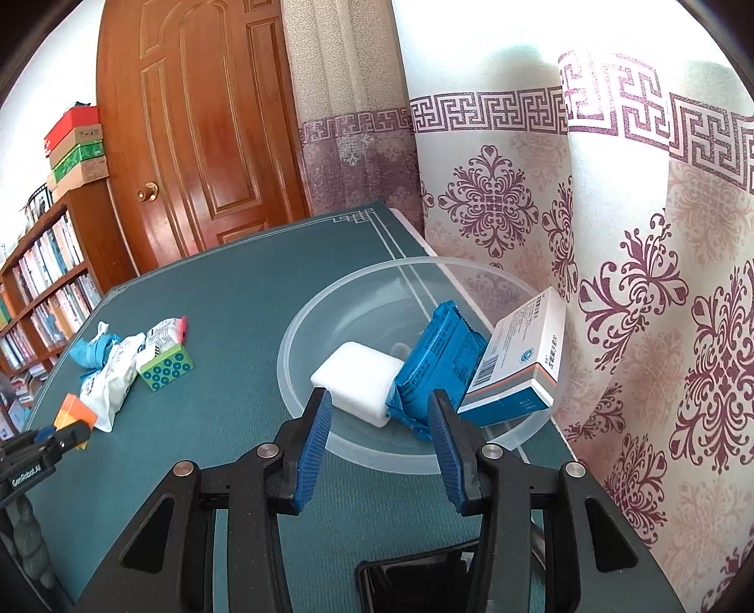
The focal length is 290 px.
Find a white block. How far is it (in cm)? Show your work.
Location: (357, 373)
Edge pixels: (344, 410), (372, 349)
Size in the image = sqrt((372 - 344)**2 + (410 - 349)**2) = 67 px
True size ~ 4.8 cm
Depth = focal length * true size / size in the image = 290 * 4.8 / 67 = 20.8 cm
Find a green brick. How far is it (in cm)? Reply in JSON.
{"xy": [174, 362], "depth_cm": 24.8}
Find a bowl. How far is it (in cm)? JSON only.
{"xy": [381, 307], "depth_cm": 29.7}
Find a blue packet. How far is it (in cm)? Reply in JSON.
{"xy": [443, 360], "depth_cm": 18.9}
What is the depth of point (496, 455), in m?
0.070
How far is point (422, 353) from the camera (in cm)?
18.5
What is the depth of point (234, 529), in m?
0.045
